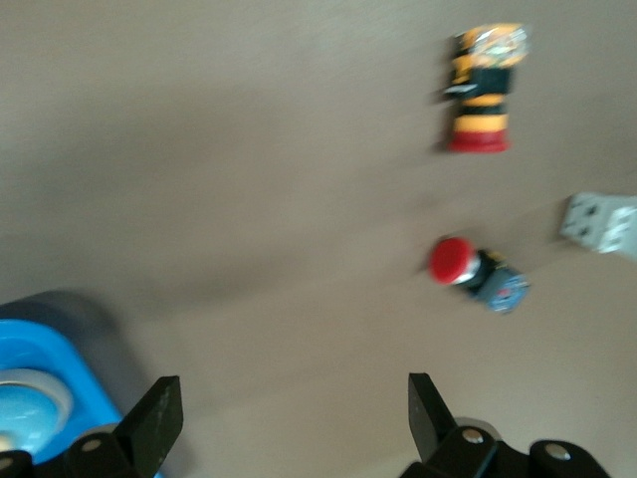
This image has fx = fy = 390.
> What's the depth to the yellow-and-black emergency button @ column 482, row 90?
24.2 cm from the camera.
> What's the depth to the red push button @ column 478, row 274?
29.8 cm from the camera.
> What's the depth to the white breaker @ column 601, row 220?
29.4 cm from the camera.
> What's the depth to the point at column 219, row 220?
26.9 cm from the camera.
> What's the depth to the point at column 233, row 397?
33.1 cm from the camera.
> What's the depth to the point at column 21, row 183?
23.6 cm from the camera.
